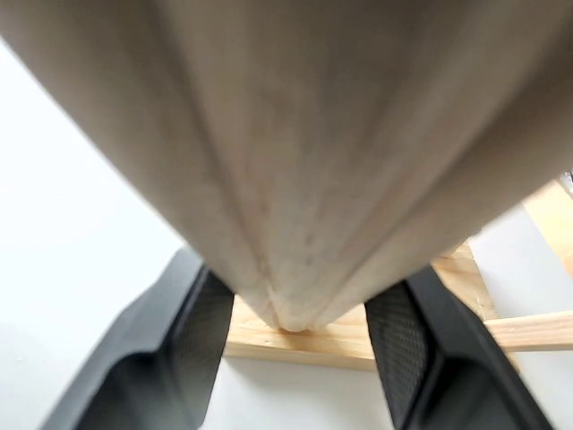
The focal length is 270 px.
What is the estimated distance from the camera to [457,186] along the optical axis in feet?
0.131

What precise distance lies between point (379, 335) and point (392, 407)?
0.017 meters

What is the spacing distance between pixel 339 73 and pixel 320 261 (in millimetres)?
38

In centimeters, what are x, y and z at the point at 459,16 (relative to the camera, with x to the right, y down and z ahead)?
(1.8, -2.3, 2.9)

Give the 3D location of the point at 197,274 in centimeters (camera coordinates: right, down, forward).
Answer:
(-2.3, 1.1, 6.5)

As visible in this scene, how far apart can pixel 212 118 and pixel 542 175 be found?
0.046 meters

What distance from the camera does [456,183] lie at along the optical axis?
0.130 ft

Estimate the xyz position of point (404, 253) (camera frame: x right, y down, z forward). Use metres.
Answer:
(0.023, 0.005, 0.055)

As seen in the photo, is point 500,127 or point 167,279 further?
point 167,279

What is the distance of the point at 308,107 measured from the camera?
35mm

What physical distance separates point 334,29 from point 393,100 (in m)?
0.011

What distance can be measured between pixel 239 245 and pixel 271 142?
0.092 feet

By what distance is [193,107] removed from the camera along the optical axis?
3.6cm

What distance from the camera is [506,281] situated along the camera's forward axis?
10.78 inches

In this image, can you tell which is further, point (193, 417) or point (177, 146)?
point (193, 417)

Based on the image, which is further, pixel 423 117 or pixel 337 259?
pixel 337 259

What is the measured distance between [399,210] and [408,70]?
20 mm

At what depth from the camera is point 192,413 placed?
2.61 inches

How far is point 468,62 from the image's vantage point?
32mm

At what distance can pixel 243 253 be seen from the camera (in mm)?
62

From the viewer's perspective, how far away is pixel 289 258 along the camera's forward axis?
0.061 m
